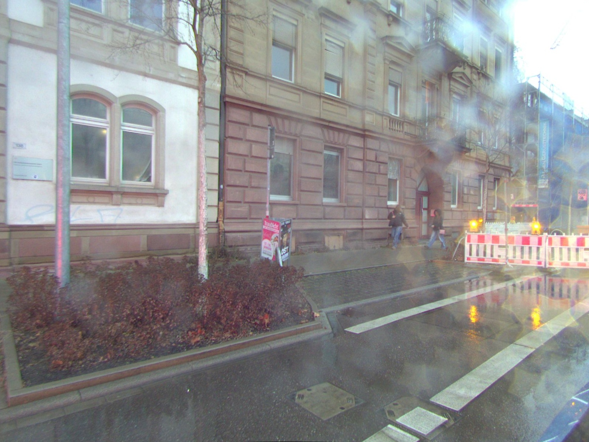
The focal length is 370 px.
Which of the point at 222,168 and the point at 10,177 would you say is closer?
the point at 10,177

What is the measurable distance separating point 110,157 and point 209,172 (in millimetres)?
2404

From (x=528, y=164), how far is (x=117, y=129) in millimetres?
26209

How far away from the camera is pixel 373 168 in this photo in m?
14.1

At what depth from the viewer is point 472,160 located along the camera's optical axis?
19.7m

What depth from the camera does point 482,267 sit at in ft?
36.6

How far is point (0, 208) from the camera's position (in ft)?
22.7

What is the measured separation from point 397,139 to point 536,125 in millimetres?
17678

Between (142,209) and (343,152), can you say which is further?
(343,152)

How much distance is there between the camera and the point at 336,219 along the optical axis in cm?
1296

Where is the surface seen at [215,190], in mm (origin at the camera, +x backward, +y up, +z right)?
(-9872, 805, -2142)

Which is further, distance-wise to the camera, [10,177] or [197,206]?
[197,206]

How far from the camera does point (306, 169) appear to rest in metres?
11.9

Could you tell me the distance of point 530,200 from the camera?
988 inches

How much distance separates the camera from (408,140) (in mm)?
15438

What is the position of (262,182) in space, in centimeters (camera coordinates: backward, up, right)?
(-1084, 112, -95)

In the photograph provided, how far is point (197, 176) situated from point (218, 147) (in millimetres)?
962

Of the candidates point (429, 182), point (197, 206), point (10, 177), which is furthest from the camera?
point (429, 182)

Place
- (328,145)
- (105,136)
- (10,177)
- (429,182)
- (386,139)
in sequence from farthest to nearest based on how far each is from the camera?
(429,182) > (386,139) > (328,145) > (105,136) > (10,177)

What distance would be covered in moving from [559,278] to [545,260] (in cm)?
57

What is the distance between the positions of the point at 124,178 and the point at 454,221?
15575 millimetres

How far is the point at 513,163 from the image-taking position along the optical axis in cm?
2349

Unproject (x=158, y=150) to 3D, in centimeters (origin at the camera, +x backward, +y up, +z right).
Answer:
(-893, 166, -335)
